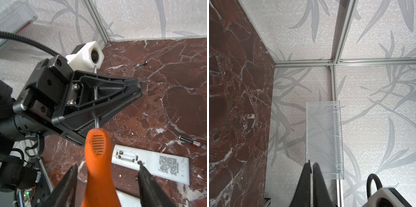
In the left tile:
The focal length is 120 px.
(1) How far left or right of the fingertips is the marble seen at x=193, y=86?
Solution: About 263 mm right.
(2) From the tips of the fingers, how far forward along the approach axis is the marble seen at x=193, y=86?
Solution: 267 mm along the approach axis.
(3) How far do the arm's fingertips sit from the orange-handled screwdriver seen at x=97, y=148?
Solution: roughly 22 mm
